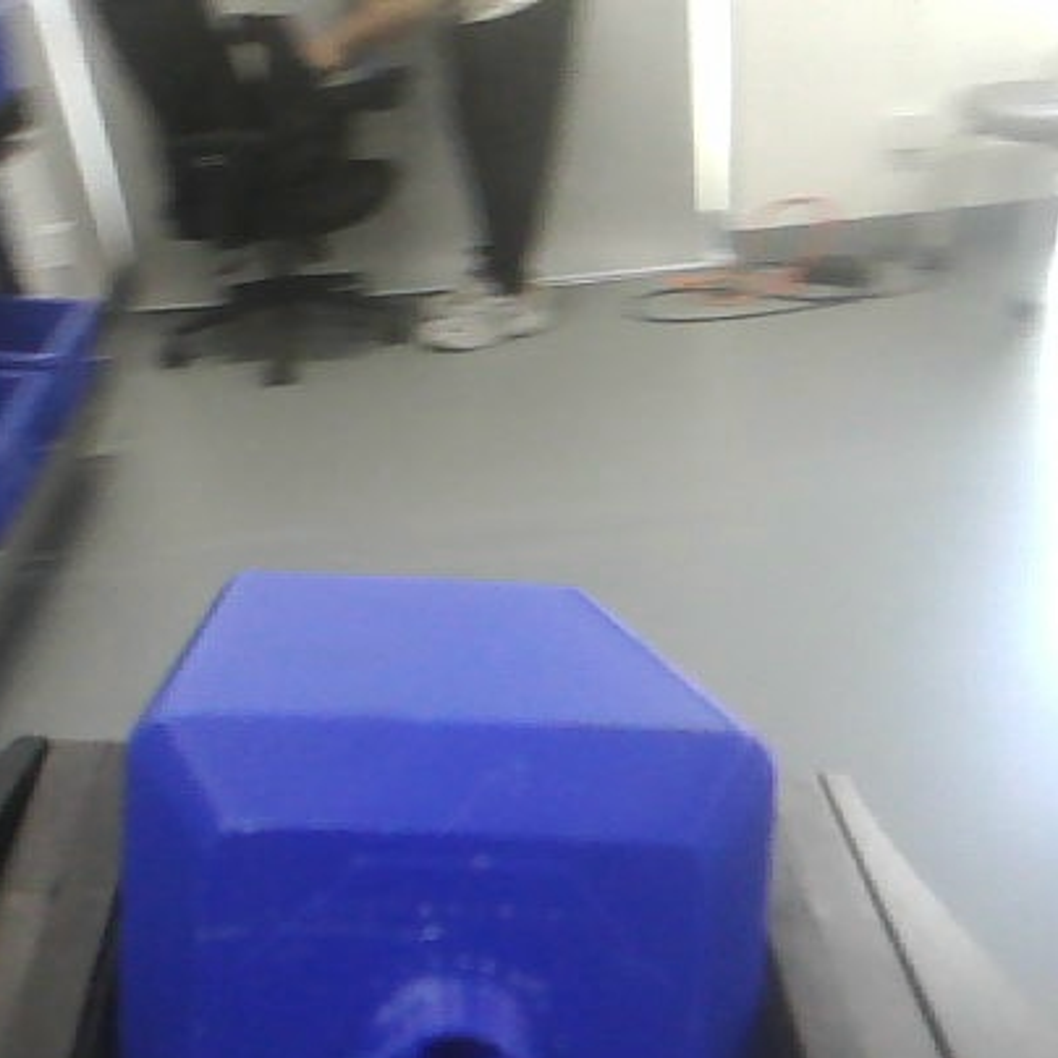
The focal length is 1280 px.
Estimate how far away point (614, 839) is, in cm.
8.0
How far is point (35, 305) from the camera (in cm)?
249.8
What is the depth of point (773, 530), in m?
2.196
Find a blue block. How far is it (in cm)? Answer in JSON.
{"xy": [446, 857], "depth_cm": 8.0}
